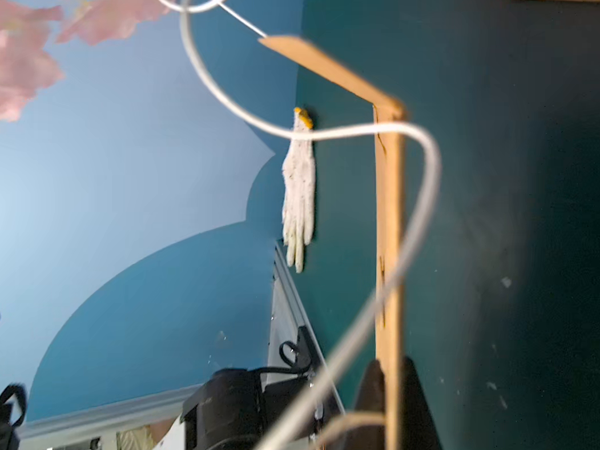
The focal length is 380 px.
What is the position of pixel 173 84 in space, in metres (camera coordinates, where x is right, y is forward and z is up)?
(-0.195, 0.648, 0.214)

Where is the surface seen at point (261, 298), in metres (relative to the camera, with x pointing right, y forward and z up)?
(-0.068, 0.854, -0.133)

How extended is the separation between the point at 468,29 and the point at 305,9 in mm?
411

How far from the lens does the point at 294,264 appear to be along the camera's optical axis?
660mm

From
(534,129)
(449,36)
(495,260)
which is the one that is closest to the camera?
(534,129)

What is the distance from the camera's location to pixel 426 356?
11.24 inches

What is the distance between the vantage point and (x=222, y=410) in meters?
0.464

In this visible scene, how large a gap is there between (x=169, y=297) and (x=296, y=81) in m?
0.443

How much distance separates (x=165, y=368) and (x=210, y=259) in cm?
22.4

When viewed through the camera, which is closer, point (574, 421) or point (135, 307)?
point (574, 421)

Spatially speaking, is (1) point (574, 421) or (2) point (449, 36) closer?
(1) point (574, 421)

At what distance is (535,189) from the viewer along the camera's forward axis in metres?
0.177

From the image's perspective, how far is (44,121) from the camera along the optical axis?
0.639m

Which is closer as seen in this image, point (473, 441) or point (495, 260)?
point (495, 260)

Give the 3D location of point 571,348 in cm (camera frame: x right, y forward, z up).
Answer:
(12.6, 16.5, -5.4)

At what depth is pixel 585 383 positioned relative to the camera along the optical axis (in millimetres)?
160

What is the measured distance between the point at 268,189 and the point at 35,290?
0.394 m

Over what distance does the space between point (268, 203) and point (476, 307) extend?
57.2 centimetres

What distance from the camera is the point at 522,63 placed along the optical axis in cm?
17.8

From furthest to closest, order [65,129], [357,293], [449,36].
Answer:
[65,129] > [357,293] > [449,36]

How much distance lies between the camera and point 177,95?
65.6 centimetres

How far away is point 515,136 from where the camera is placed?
0.612ft

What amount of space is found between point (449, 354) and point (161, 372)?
28.47 inches
